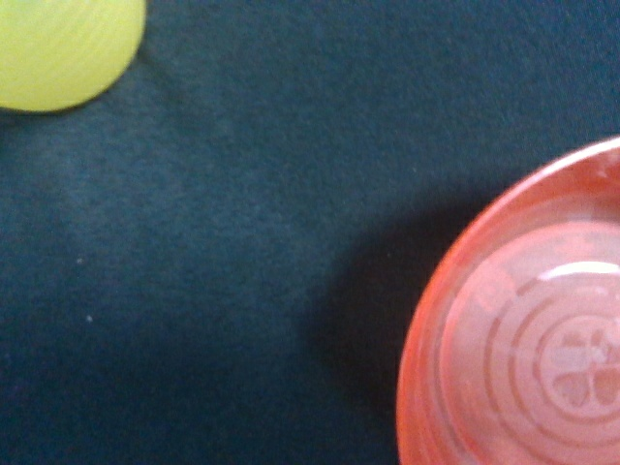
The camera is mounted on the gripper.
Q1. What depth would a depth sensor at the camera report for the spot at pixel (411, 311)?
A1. roughly 16.7cm

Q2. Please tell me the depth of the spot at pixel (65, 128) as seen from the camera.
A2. roughly 16.8cm

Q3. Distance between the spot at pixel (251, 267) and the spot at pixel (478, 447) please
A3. roughly 8.1cm

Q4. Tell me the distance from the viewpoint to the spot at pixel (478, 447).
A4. roughly 16.6cm

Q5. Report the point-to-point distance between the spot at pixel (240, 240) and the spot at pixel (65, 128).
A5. roughly 5.9cm

